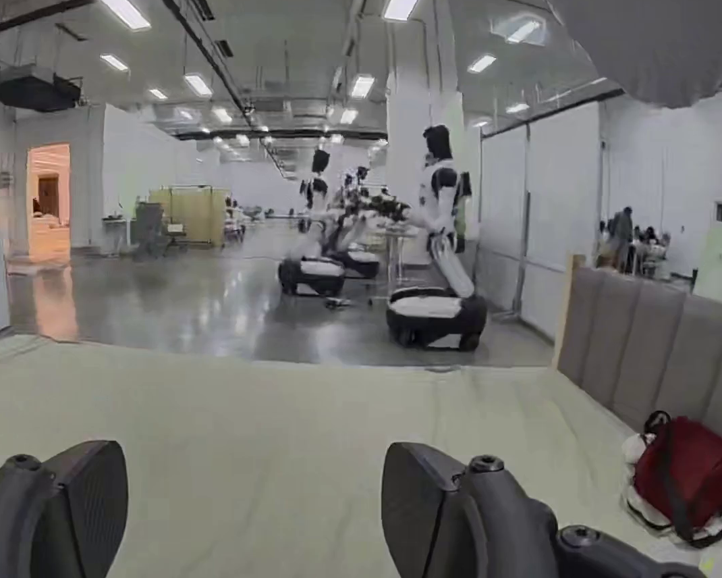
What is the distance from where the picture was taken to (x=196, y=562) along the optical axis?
0.396m

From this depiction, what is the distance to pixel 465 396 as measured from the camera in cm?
101.4

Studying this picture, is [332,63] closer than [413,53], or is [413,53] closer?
[413,53]

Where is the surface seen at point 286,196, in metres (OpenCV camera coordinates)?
(-1.514, -1.937, 7.768)

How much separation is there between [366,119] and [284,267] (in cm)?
555.3

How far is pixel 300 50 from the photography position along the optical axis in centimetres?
762.6

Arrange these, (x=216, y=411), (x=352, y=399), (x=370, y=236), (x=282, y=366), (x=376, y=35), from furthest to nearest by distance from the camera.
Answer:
(x=376, y=35) > (x=370, y=236) > (x=282, y=366) > (x=352, y=399) > (x=216, y=411)

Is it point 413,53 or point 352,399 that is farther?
point 413,53

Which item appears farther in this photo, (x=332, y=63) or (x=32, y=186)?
(x=332, y=63)

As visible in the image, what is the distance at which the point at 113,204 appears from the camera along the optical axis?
5989mm

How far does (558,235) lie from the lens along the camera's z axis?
2.839 metres

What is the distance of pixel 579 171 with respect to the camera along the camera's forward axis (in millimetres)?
2495

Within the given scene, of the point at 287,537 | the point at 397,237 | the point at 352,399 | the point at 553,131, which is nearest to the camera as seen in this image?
the point at 287,537

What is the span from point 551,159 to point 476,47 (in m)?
6.148

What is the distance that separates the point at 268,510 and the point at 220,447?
7.95 inches

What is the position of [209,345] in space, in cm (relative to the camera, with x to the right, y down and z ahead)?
(-105.2, 40.6, 252.5)

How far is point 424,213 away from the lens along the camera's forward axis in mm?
2470

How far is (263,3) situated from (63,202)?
560.9 cm

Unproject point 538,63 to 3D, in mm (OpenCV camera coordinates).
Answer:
(4517, -5091, 7625)

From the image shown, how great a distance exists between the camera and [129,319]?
2.872 m

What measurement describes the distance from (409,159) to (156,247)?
4697 mm

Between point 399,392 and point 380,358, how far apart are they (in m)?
1.513

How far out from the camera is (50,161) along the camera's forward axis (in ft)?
18.082
